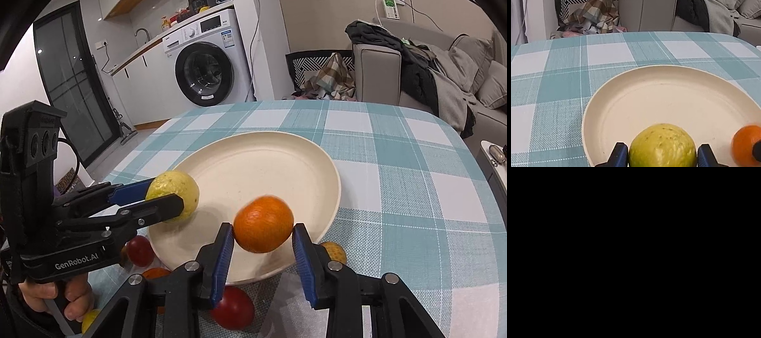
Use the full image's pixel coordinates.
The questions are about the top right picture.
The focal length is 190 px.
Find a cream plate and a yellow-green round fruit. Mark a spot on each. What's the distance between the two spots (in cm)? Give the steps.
Cream plate: at (668, 90), depth ≈ 24.2 cm
Yellow-green round fruit: at (663, 158), depth ≈ 10.3 cm
Offset in the image plane ≈ 4.4 cm
Depth offset = 24.2 - 10.3 = 13.9 cm
Straight-line distance = √(offset in the image plane² + depth offset²) = √(4.4² + 13.9²) = 14.6 cm
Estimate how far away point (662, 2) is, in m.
0.830
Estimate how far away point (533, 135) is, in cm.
16.5
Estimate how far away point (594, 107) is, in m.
0.179
